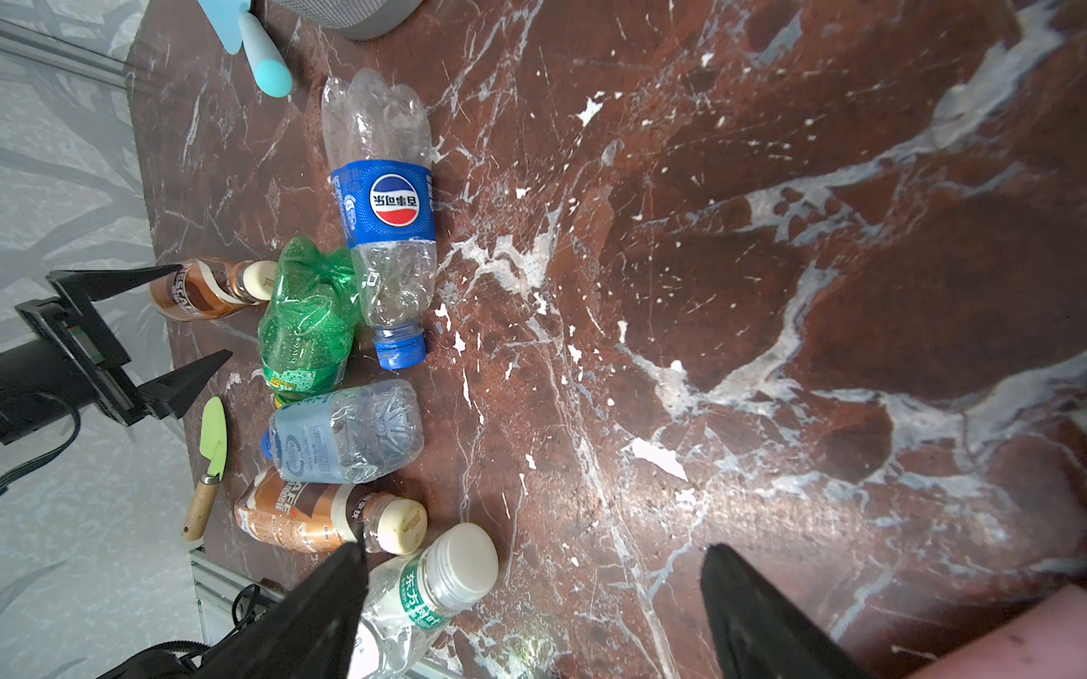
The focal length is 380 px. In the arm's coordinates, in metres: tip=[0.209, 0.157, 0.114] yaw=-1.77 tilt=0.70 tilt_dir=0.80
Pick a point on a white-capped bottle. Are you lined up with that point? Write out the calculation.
White-capped bottle: at (428, 585)
Going straight down, the gripper lands at: (656, 435)
Error right in the picture ≈ -0.116 m
Error up in the picture ≈ -0.095 m
Picture right, in the arm's axes = (cos(yaw), sin(yaw)) = (cos(-1.77), sin(-1.77)) = (-0.198, -0.980)
Picture up, in the arm's axes = (-sin(yaw), cos(yaw)) = (0.980, -0.198)
Move = error right × picture right + error up × picture up = -0.116 × (-0.198, -0.980) + (-0.095) × (0.980, -0.198) = (-0.070, 0.132) m
Target = tip + move = (0.209, 0.157) + (-0.070, 0.132) = (0.139, 0.289) m
Distance to move = √((-0.070)² + 0.132²) = 0.149 m
Lined up (within 0.02 m)? 0.149 ≥ 0.02, so no
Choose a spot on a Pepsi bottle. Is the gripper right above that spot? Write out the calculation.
Pepsi bottle: at (375, 123)
Going straight down, the gripper lands at: (656, 435)
Error right in the picture ≈ -0.142 m
Error up in the picture ≈ 0.150 m
Picture right, in the arm's axes = (cos(yaw), sin(yaw)) = (cos(-1.77), sin(-1.77)) = (-0.198, -0.980)
Picture up, in the arm's axes = (-sin(yaw), cos(yaw)) = (0.980, -0.198)
Move = error right × picture right + error up × picture up = -0.142 × (-0.198, -0.980) + 0.150 × (0.980, -0.198) = (0.175, 0.109) m
Target = tip + move = (0.209, 0.157) + (0.175, 0.109) = (0.384, 0.266) m
Distance to move = √(0.175² + 0.109²) = 0.206 m
Lined up (within 0.02 m)? 0.206 ≥ 0.02, so no
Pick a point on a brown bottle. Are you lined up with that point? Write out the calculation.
Brown bottle: at (213, 288)
Going straight down, the gripper lands at: (656, 435)
Error right in the picture ≈ -0.389 m
Error up in the picture ≈ 0.070 m
Picture right, in the arm's axes = (cos(yaw), sin(yaw)) = (cos(-1.77), sin(-1.77)) = (-0.198, -0.980)
Picture up, in the arm's axes = (-sin(yaw), cos(yaw)) = (0.980, -0.198)
Move = error right × picture right + error up × picture up = -0.389 × (-0.198, -0.980) + 0.070 × (0.980, -0.198) = (0.146, 0.367) m
Target = tip + move = (0.209, 0.157) + (0.146, 0.367) = (0.355, 0.524) m
Distance to move = √(0.146² + 0.367²) = 0.395 m
Lined up (within 0.02 m)? 0.395 ≥ 0.02, so no
